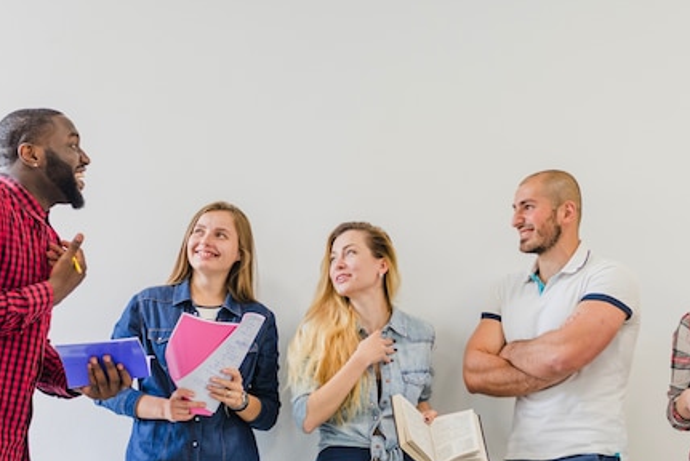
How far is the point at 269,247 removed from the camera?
11.6ft

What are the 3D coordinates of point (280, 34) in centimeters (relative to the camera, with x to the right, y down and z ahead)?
(-26, -78, 367)

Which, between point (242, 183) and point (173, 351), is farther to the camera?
point (242, 183)

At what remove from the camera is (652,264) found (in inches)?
135

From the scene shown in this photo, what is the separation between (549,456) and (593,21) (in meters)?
1.72

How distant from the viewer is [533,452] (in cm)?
290

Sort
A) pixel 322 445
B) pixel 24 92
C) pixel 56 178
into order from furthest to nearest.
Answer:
1. pixel 24 92
2. pixel 322 445
3. pixel 56 178

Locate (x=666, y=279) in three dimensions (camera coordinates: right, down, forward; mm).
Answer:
(1209, 183, 3419)

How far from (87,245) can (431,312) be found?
1365mm

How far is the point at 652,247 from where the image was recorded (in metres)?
3.44

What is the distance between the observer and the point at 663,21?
11.7ft

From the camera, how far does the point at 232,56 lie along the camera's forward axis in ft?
12.1

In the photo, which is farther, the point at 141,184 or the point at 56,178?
the point at 141,184

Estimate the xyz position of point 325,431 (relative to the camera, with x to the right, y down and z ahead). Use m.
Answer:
(-0.06, 0.67, 3.08)

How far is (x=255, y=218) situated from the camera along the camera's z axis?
3571 mm

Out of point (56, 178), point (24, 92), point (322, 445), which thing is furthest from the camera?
point (24, 92)

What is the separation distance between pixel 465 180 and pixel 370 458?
1149 mm

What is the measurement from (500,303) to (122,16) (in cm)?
190

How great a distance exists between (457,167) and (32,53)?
177cm

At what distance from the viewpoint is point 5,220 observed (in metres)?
2.31

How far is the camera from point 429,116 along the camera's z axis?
3582mm

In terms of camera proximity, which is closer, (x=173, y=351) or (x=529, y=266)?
(x=173, y=351)

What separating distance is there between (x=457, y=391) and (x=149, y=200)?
1392 mm
